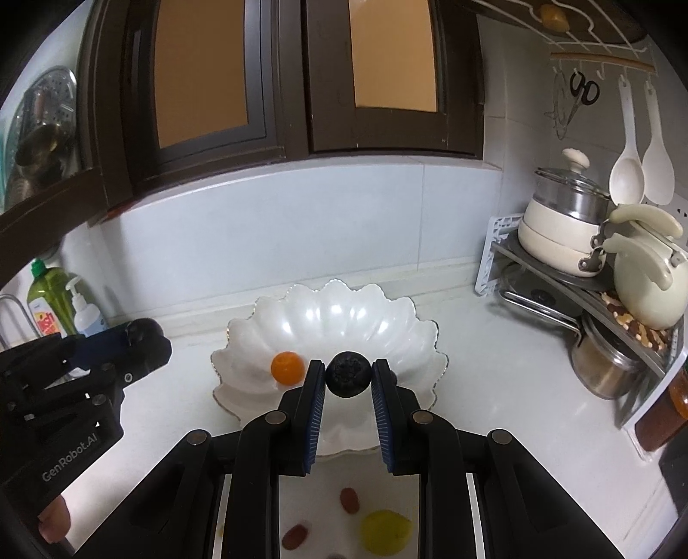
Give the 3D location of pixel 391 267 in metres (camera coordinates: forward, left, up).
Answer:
(0.478, -0.080, 0.051)

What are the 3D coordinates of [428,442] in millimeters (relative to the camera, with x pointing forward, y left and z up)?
(61, -22, -40)

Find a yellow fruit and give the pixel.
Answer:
(385,531)

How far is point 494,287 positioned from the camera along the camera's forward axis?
48.4 centimetres

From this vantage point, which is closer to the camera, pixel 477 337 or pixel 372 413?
pixel 372 413

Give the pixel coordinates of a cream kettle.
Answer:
(645, 280)

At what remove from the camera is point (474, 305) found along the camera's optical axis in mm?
474

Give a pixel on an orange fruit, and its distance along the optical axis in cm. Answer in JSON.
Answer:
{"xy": [287, 367], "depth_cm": 32.1}

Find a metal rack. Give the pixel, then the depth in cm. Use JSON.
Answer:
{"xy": [573, 292], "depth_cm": 27.2}

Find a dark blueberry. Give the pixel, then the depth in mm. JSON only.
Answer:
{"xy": [347, 379], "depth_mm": 116}

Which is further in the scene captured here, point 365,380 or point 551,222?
point 551,222

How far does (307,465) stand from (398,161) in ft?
1.409

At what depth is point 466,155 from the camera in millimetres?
451

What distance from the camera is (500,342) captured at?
385mm

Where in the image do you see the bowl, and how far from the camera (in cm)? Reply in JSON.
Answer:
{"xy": [327, 310], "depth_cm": 41.6}

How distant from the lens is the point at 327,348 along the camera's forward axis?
0.389 m

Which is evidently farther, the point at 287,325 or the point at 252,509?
the point at 287,325

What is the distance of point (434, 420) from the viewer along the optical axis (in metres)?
0.070

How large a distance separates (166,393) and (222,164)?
1.338 ft

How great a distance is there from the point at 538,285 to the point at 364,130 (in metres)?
0.460

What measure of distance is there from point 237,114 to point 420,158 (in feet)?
1.171

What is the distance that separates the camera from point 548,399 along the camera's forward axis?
0.278m

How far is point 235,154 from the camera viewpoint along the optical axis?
1.376 ft
